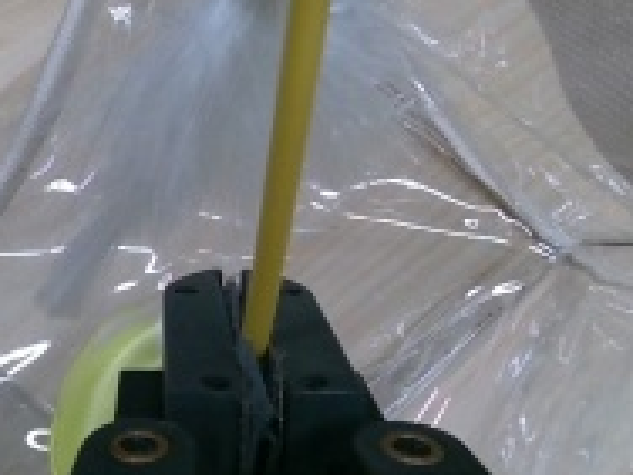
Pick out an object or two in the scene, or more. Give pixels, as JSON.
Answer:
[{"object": "thin yellow cord", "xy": [294, 109]}]

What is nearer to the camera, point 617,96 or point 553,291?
point 617,96

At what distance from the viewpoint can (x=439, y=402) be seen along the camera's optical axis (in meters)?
0.301

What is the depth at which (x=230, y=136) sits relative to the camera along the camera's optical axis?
0.316 meters

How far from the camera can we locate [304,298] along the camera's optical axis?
4.91 inches

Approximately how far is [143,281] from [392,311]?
0.337 feet

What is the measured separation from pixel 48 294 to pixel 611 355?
0.756 feet

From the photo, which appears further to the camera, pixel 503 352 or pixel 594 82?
pixel 503 352

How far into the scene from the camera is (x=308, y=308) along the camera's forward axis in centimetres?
11.8

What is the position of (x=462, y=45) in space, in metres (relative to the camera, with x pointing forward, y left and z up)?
(0.364, -0.064, 0.088)

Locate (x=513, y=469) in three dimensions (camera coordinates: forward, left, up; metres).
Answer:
(0.298, -0.075, -0.091)

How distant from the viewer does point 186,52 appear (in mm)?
326

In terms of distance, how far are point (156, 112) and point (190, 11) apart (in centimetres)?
5.3

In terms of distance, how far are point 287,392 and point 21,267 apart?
0.735 feet

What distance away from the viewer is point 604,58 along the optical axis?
184 mm

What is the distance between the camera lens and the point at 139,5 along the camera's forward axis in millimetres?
331

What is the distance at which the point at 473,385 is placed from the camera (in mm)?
307

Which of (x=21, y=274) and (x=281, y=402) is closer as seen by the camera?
(x=281, y=402)
